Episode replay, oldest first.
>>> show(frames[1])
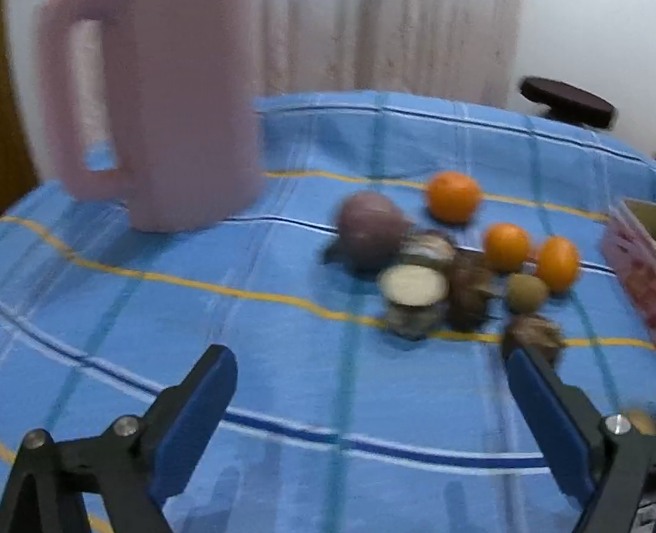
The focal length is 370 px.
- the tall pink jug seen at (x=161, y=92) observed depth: 211 millimeters
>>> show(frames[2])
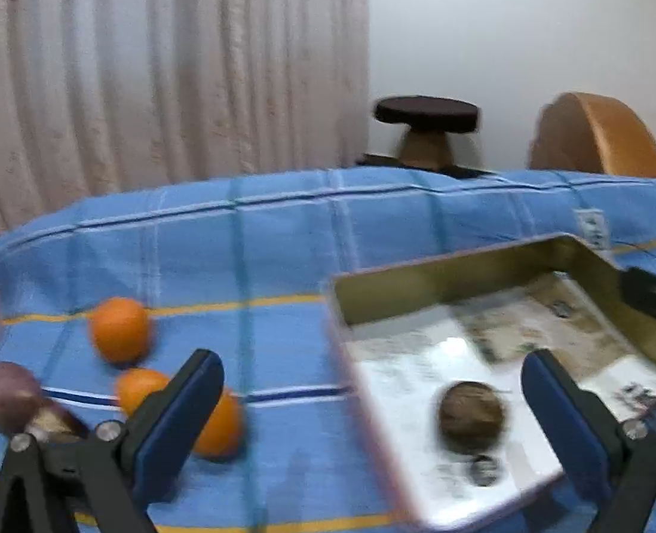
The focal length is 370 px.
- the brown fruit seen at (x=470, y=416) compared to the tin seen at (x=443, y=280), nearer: the brown fruit
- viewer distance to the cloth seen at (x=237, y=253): 270 millimeters
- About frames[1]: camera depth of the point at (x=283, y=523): 126 millimeters
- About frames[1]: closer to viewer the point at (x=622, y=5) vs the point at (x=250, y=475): the point at (x=250, y=475)
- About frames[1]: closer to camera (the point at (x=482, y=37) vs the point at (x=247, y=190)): the point at (x=247, y=190)
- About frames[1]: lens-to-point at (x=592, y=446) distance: 57 millimeters
